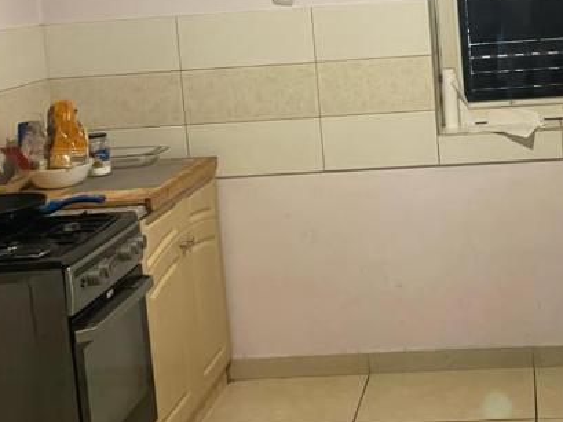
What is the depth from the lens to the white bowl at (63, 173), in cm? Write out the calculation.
Edges: (29, 182), (90, 172)
Real size across the view: about 20.1 cm
Apparent size = sqrt((90 - 29)^2 + (182 - 172)^2) = 62 px
Focal length: about 1020 px
Depth = focal length * real size / apparent size = 1020 * 20.1 / 62 = 330.7 cm
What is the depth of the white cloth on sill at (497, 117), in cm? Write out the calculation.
Edges: (440, 73), (543, 127)
Real size across the view: about 43.5 cm
Apparent size = sqrt((543 - 440)^2 + (127 - 73)^2) = 116 px
Depth = focal length * real size / apparent size = 1020 * 43.5 / 116 = 382.5 cm
